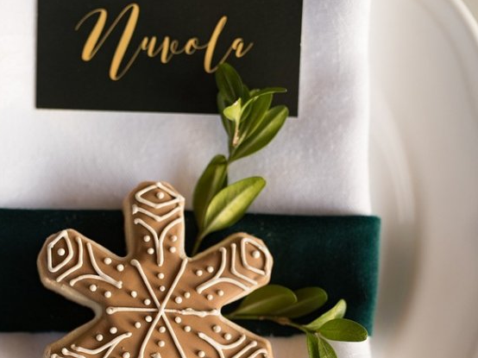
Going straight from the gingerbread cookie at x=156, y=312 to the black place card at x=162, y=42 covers 3.7 in.
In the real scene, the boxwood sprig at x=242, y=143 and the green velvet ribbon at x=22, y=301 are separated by 3.6 in, point to point.
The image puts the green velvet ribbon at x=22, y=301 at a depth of 12.3 in.
